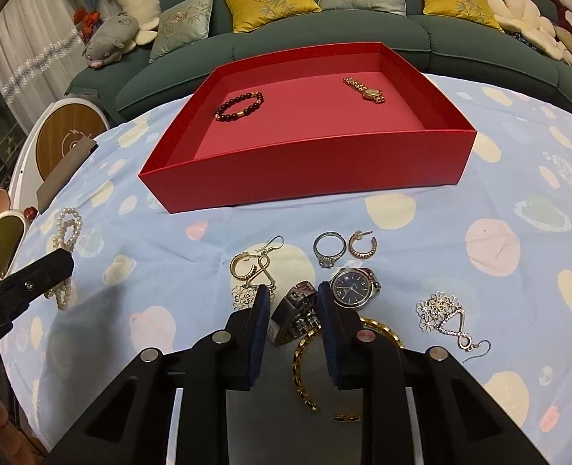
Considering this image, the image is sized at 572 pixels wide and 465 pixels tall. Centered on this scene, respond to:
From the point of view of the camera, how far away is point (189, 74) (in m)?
0.76

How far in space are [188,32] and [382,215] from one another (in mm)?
1368

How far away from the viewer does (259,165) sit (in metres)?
0.15

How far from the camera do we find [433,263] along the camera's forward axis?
125 mm

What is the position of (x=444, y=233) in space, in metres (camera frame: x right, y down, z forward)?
(0.101, 0.001, 0.133)

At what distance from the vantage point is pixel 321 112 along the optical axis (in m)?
0.24

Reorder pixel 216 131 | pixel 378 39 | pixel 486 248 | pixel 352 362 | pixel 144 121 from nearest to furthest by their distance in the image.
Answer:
pixel 352 362 < pixel 486 248 < pixel 216 131 < pixel 144 121 < pixel 378 39

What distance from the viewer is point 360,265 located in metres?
0.14

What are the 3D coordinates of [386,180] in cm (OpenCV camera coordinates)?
(6.8, -3.6, 15.4)

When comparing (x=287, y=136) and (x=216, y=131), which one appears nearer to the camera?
(x=287, y=136)

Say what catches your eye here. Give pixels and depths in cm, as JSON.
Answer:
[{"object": "red tray", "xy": [303, 168], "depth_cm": 14.8}, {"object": "silver watch", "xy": [353, 288], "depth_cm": 12.7}]

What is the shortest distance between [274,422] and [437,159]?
7.27 inches

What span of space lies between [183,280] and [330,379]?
0.381 ft

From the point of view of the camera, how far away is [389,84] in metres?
0.25

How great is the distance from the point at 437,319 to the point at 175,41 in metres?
1.49

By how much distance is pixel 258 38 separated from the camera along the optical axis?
68.2cm

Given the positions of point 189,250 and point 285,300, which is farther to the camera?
point 189,250

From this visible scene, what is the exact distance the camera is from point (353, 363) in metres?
0.07
